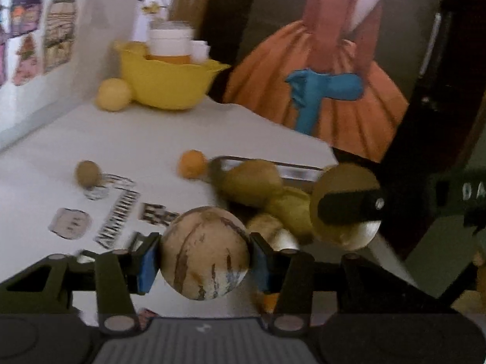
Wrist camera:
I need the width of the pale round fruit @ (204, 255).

4.2 centimeters

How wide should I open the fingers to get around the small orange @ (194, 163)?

3.5 centimeters

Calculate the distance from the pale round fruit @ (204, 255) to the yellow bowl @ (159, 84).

40.1 centimeters

